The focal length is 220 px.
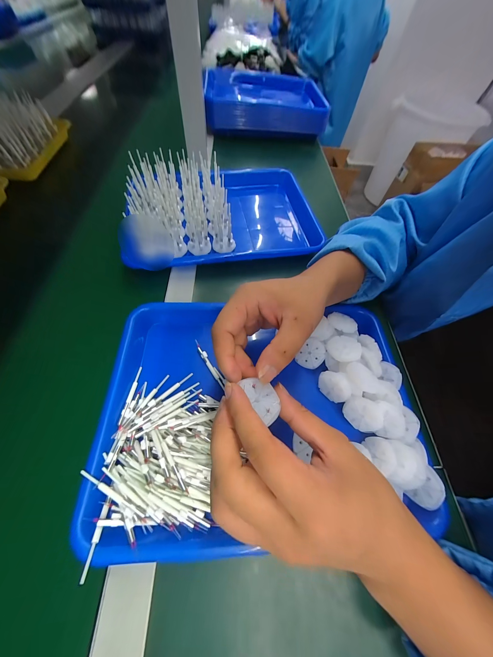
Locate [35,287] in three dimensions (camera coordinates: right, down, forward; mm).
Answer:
(-596, -117, 618)

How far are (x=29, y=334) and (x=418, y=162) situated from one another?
6.572 feet

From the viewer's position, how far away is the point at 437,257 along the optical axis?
248 millimetres

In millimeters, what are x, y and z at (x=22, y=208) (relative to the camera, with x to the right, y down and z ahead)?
(-511, -274, 499)

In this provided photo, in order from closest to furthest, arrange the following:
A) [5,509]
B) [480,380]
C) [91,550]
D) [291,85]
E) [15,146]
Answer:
[91,550], [480,380], [15,146], [5,509], [291,85]

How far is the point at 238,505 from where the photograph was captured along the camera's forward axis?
129mm

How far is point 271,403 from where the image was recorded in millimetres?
171

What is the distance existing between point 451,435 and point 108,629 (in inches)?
14.73

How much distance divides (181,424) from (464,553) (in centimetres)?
26.2

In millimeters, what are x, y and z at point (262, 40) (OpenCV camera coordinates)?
(56, -1005, 763)

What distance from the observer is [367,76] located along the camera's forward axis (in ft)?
4.225

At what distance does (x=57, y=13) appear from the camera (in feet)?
3.609

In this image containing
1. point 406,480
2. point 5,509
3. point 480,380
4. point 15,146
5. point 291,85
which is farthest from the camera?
point 291,85

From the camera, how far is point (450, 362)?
0.882 ft

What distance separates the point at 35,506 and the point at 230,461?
0.751 meters

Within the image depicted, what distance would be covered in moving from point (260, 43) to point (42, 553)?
162.9 cm

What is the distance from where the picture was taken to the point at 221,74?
0.600 m

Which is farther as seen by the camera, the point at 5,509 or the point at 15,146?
the point at 5,509

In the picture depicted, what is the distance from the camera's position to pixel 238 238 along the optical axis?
1.293ft

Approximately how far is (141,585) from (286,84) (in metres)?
1.140

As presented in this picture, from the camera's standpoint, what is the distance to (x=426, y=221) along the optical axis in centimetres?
27.2

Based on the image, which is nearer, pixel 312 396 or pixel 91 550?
pixel 91 550

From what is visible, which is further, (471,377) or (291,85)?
(291,85)
